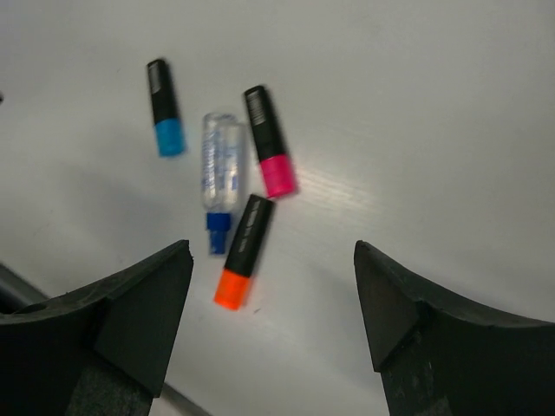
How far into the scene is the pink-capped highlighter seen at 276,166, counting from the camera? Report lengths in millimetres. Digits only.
296
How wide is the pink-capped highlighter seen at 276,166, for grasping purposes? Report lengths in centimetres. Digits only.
2.6
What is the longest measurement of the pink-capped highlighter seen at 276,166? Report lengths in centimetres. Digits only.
10.5
